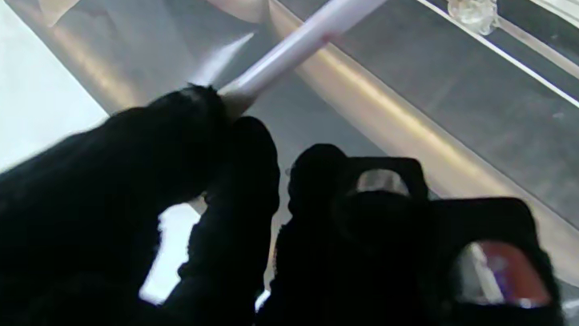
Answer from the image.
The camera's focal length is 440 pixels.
Measured from the camera, the closer of the spot at x=165, y=4 and the spot at x=82, y=239 is the spot at x=82, y=239.
The spot at x=74, y=206 appears at a camera distance of 7 centimetres.
The distance between the lens and the spot at x=238, y=40 is 48 centimetres.
